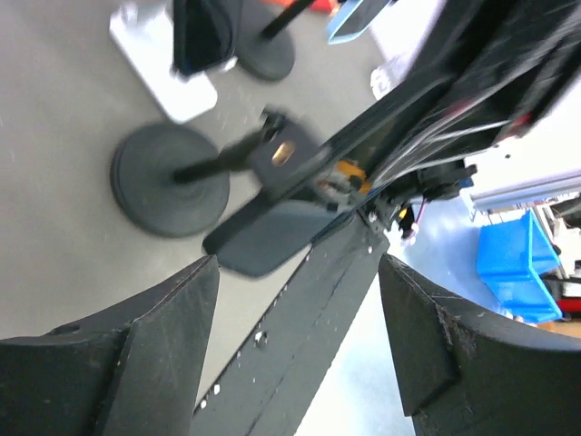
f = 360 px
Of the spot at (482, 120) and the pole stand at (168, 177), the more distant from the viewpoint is the pole stand at (168, 177).
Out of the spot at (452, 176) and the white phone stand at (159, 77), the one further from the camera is the spot at (452, 176).
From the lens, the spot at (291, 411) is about 38.4 cm away.
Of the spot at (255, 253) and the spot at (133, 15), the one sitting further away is the spot at (133, 15).
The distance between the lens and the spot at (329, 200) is 18.9 cm.
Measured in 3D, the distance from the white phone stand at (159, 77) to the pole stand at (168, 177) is 10.5 cm.
